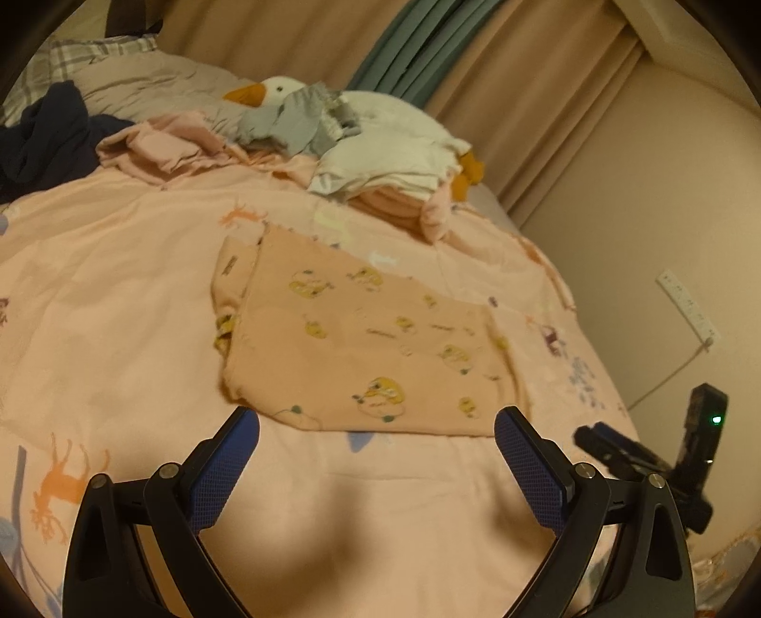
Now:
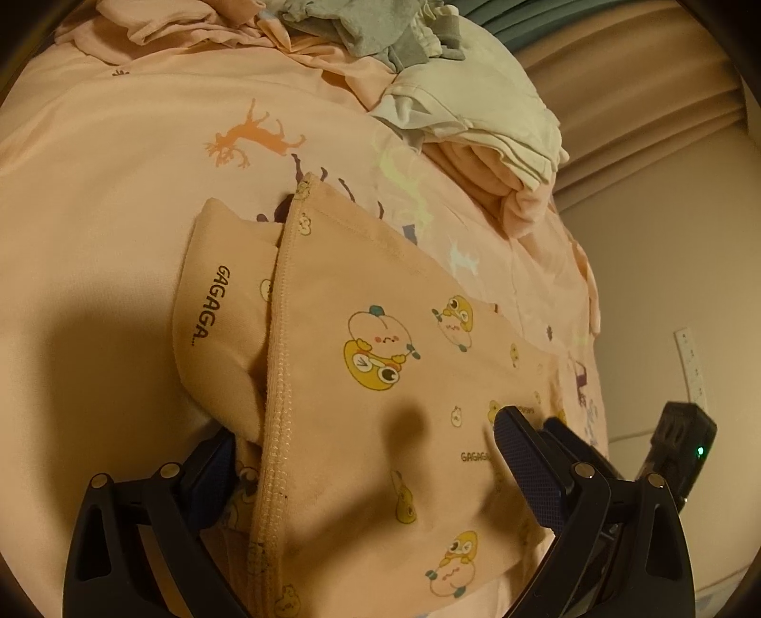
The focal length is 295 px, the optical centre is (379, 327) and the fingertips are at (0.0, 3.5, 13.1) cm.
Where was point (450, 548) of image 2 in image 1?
[372, 385]
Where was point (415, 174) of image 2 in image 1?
[341, 218]
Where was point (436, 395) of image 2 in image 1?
[346, 305]
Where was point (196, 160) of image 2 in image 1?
[215, 228]
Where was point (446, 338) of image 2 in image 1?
[357, 285]
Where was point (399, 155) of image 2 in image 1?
[327, 209]
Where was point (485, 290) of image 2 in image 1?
[404, 271]
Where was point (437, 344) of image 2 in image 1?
[349, 286]
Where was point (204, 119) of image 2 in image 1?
[213, 209]
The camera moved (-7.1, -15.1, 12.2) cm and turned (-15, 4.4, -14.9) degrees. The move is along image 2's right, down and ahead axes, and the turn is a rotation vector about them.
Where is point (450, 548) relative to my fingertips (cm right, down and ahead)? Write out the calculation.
Match in image 1: (372, 385)
Lens distortion: too large to triangulate
Depth ≈ 13.4 cm
Right of the camera ≈ 4.2 cm
Down from the camera ≈ 13.1 cm
From the fingertips = (right, down, depth) − fingertips = (4.2, 13.1, 13.4) − (0.0, 3.5, 13.1) = (4.2, 9.6, 0.3) cm
Would closing now pinch that exact spot? no
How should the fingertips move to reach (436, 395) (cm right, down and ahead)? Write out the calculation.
Match in image 1: (346, 305)
Lens distortion: small
With the camera's turn undone = (346, 305) rotated by (15, -4.4, 14.9) degrees = (338, 212)
Disparity in y = 212 − 395 = -183 px
Pixels from centre = 212 − 327 = -115 px
Depth = (focal length × move down − pixels from centre × move ahead) ÷ disparity = (295 × (-15.1) − (-115) × 12.2) ÷ (-183) = (-4454.5 − (-1403)) ÷ (-183) = -3051.5 ÷ (-183) = 16.7 cm
Right of the camera ≈ 3.3 cm
Down from the camera ≈ 4.0 cm
From the fingertips = (right, down, depth) − fingertips = (3.3, 4.0, 16.7) − (0.0, 3.5, 13.1) = (3.3, 0.5, 3.6) cm
Would closing now pinch that exact spot? no
